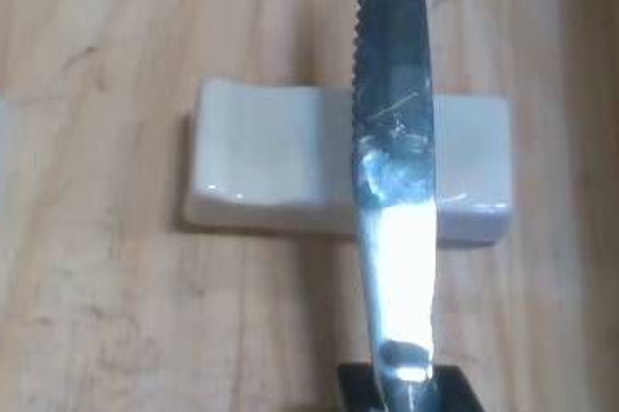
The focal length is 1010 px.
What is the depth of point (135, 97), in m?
0.252
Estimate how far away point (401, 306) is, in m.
0.177
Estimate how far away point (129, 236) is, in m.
0.238
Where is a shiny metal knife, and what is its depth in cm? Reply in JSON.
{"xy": [391, 80], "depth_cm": 18.9}
